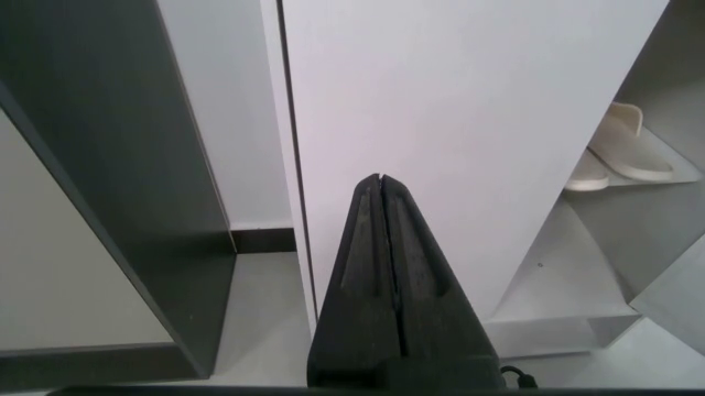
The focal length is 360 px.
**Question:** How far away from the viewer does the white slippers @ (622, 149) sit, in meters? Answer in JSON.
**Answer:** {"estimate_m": 0.451}

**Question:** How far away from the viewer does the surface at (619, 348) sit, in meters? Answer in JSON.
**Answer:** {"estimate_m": 0.645}

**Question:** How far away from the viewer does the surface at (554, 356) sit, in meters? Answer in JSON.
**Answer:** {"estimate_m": 0.637}

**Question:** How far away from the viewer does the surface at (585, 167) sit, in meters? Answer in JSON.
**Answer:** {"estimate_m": 0.423}

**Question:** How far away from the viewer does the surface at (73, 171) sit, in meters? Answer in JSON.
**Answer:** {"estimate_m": 0.303}

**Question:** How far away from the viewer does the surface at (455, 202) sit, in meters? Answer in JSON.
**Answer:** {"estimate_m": 0.335}

